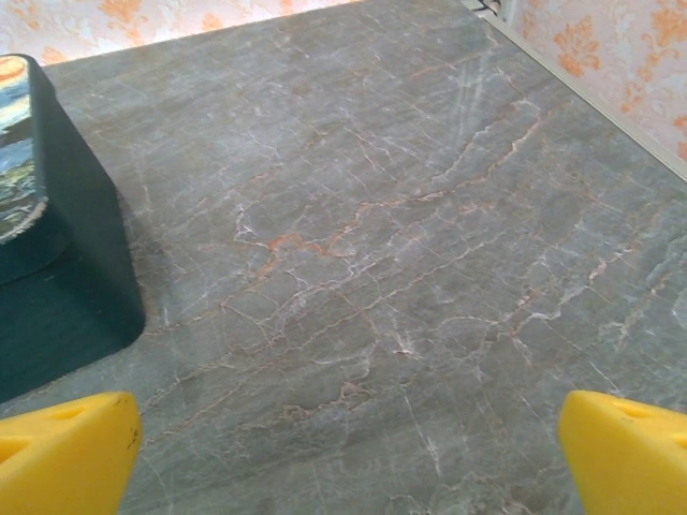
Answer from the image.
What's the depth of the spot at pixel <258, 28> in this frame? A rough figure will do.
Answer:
about 364 millimeters
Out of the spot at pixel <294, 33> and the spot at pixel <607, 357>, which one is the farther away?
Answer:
the spot at pixel <294, 33>
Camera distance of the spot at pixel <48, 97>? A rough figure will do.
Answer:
about 179 millimeters
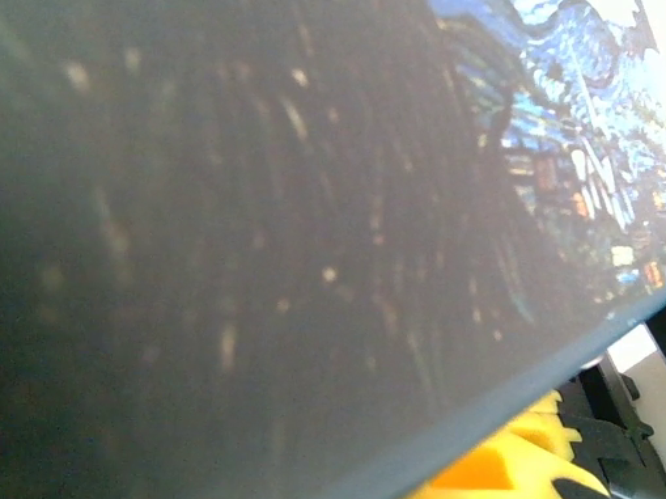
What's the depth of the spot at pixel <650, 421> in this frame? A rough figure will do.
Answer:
about 143 millimeters
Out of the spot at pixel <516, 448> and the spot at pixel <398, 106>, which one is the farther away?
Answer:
the spot at pixel <516, 448>
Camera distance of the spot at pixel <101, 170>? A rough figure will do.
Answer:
about 31 millimeters
